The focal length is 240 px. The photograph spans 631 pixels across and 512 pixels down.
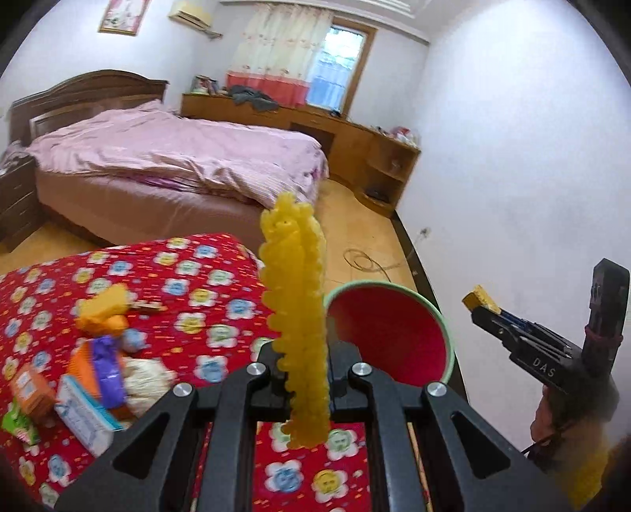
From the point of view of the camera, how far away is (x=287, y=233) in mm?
71

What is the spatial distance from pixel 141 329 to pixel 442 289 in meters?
1.419

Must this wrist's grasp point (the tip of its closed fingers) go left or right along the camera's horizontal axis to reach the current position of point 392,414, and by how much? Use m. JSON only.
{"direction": "right", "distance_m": 0.022}

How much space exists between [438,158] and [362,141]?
1.194m

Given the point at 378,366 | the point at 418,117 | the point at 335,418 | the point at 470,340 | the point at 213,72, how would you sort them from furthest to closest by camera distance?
1. the point at 213,72
2. the point at 418,117
3. the point at 470,340
4. the point at 378,366
5. the point at 335,418

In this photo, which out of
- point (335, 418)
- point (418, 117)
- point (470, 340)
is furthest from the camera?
point (418, 117)

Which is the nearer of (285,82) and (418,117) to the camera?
(418,117)

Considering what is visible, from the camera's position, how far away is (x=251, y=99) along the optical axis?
2536 millimetres

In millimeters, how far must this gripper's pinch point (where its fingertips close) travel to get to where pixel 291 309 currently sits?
65

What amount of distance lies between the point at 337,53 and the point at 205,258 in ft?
11.867

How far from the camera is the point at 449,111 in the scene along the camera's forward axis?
152.0 centimetres

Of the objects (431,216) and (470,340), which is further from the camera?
(431,216)

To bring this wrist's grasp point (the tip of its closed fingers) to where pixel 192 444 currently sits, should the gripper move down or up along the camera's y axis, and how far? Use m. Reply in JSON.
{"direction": "down", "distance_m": 0.018}

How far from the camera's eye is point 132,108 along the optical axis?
158.1cm

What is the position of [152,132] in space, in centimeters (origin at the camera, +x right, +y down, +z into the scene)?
(-116.1, -93.3, 129.1)

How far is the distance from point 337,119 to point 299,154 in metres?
1.686

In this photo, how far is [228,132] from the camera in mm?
1606

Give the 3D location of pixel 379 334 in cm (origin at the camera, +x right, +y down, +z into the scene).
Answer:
(14.3, 15.6, 48.6)

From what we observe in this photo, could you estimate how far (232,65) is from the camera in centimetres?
248.3

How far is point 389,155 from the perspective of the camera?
2390mm

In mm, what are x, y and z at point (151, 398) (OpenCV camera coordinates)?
(-145, 124, 156)

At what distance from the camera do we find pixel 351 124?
8.480 feet

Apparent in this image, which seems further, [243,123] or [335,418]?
[243,123]

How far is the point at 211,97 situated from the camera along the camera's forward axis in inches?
99.97

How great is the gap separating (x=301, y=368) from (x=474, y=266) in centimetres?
127.2

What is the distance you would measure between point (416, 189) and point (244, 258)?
199.8cm

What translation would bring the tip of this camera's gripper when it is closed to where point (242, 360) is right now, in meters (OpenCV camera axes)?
(-0.083, 0.084, 0.132)
